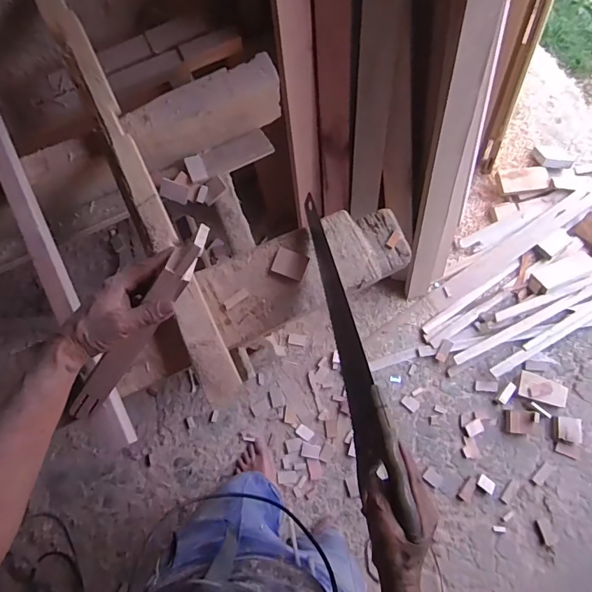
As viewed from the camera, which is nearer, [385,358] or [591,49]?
[385,358]

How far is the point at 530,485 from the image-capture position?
133.5 centimetres

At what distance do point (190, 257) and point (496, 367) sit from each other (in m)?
1.21

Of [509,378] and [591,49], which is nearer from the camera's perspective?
[509,378]

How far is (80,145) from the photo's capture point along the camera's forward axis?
2.457ft

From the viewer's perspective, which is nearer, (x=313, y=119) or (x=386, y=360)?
(x=313, y=119)

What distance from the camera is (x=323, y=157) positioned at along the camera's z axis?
1113 millimetres

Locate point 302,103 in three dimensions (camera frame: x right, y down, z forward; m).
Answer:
(0.015, -0.439, 0.999)

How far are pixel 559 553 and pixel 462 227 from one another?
1029mm

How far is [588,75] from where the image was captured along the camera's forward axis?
169.4cm

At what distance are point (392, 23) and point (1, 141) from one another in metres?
0.72

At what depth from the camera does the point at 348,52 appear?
2.871ft

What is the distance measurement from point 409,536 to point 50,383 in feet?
1.35

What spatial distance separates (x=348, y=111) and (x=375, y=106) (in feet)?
0.19

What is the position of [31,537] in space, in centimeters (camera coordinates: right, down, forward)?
(-75.5, 68.9, 125.0)

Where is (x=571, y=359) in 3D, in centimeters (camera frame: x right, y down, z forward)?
(89.1, 20.5, 141.6)

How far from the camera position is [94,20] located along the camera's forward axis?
897mm

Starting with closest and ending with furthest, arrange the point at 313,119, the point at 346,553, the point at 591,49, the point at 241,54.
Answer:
the point at 346,553
the point at 241,54
the point at 313,119
the point at 591,49

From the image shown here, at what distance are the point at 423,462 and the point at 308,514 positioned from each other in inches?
15.05

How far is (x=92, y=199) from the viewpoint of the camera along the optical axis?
852 millimetres

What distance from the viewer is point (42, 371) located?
453 mm

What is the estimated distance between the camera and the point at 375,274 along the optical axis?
73.8cm

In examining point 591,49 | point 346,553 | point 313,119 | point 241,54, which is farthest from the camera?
point 591,49
